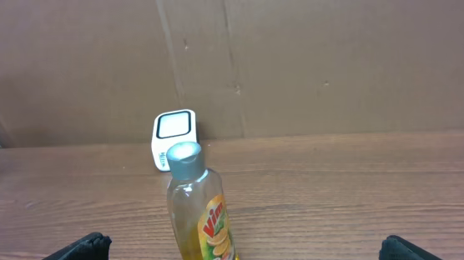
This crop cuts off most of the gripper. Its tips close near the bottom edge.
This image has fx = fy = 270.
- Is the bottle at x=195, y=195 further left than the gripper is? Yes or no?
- yes
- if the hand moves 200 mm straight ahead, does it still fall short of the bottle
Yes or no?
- no
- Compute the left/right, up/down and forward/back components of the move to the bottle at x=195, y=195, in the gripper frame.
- left: 50 mm, then down: 66 mm, then forward: 129 mm
